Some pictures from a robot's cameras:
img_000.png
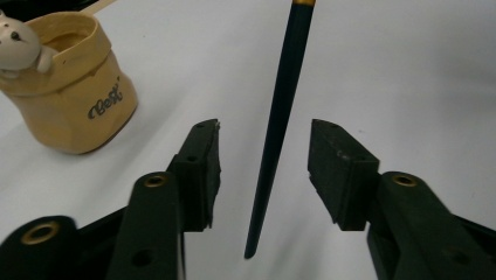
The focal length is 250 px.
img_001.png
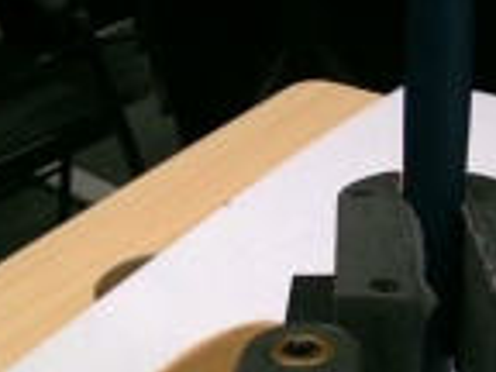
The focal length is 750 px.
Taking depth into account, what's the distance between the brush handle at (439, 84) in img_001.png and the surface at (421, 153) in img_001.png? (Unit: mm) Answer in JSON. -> {"result_mm": 8}
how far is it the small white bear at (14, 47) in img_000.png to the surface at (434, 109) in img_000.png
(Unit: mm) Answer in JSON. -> {"result_mm": 293}
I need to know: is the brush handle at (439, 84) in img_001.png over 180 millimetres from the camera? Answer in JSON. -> {"result": false}
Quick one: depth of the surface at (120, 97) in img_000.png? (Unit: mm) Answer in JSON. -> {"result_mm": 204}
